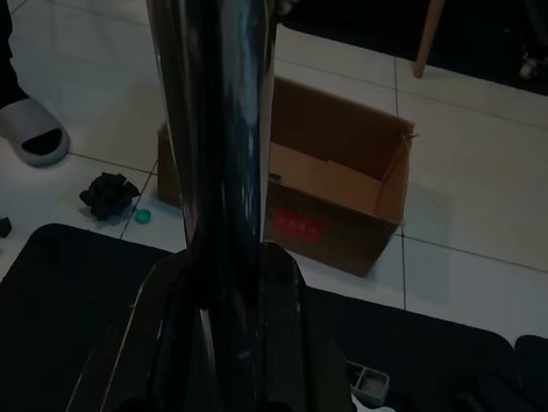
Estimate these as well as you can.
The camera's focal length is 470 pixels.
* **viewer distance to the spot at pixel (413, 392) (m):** 0.73
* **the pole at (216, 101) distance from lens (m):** 0.07
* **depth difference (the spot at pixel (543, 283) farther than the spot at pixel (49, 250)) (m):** 0.16
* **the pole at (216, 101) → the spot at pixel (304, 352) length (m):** 0.04
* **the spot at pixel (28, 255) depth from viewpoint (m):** 0.76
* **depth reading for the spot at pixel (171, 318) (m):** 0.08
